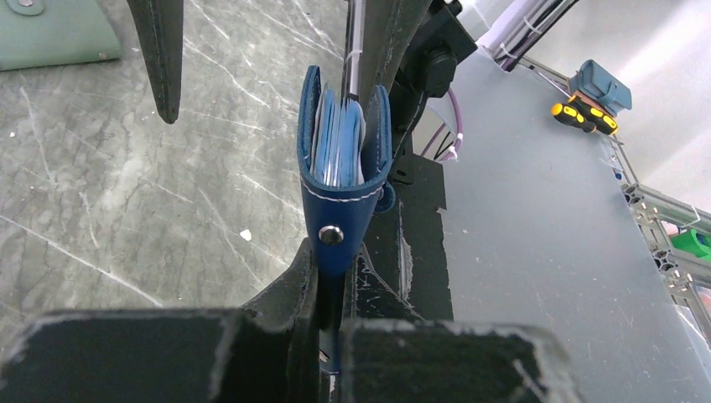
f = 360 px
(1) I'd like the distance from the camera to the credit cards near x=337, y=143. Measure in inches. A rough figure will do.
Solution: Approximately 4 inches.
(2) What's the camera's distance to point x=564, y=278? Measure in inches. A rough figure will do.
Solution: Approximately 17 inches.
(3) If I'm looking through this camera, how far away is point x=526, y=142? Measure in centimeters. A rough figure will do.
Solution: Approximately 55 centimeters.
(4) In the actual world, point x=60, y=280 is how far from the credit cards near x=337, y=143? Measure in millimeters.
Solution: Approximately 230 millimeters.
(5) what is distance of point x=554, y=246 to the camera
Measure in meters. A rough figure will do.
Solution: Approximately 0.45 meters.
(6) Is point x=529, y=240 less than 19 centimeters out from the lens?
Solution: No.
